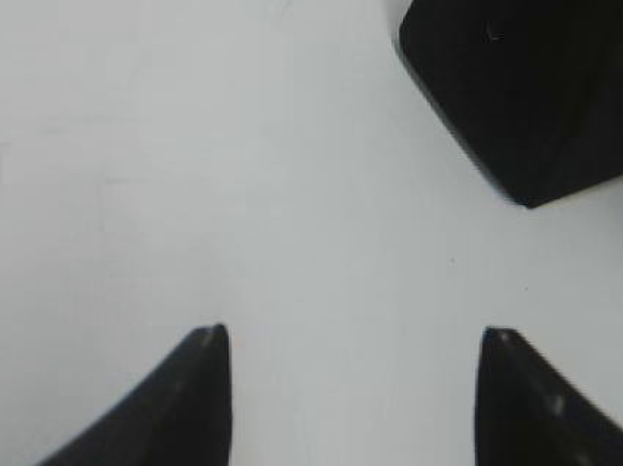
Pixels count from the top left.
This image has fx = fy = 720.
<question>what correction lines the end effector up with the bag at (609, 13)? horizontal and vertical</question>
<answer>4.1 inches to the right / 1.4 inches up</answer>
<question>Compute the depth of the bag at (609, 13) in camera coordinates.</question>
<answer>11.5 inches</answer>
